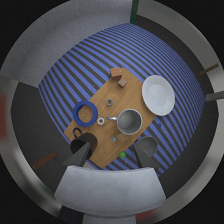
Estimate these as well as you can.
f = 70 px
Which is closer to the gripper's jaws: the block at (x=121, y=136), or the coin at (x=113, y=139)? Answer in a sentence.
The answer is the block.

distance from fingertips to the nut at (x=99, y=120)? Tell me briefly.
Approximately 7.0 in.

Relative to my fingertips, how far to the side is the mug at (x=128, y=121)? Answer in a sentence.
That's 2.6 in to the right.

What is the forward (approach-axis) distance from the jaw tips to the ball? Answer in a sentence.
That'd be 4.3 in.

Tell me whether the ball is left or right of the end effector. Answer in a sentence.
I'd say right.

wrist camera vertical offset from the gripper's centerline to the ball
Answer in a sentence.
The ball is 5.8 in down.

